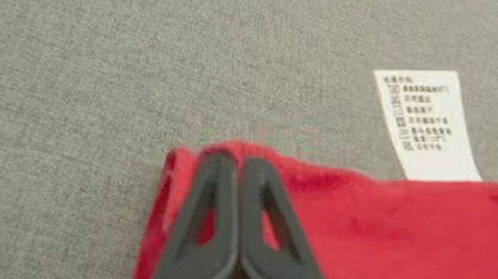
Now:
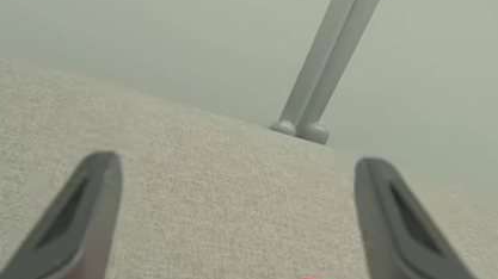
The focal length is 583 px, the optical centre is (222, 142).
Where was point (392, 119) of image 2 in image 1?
out of view
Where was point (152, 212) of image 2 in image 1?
[356, 39]
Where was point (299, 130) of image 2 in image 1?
out of view
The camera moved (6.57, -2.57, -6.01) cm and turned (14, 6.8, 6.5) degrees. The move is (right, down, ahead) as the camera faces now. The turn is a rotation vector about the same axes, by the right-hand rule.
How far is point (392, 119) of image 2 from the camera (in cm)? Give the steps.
In image 1: out of view, so can't triangulate
Depth by eye ≈ 84.8 cm
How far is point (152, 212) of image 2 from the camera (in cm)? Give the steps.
In image 1: (356, 39)
Lens distortion: small
Without the rotation = (356, 39) rotated by (-14, -6.8, -6.5) degrees = (279, 173)
Disparity in x = 279 − 152 = 127 px
Pixels from centre = 279 − 222 = 57 px
Depth = (focal length × move right − pixels from centre × move ahead) ÷ disparity = (583 × 6.57 − 57 × (-6.01)) ÷ 127 = (3830.31 − (-342.57)) ÷ 127 = 4172.88 ÷ 127 = 32.9 cm
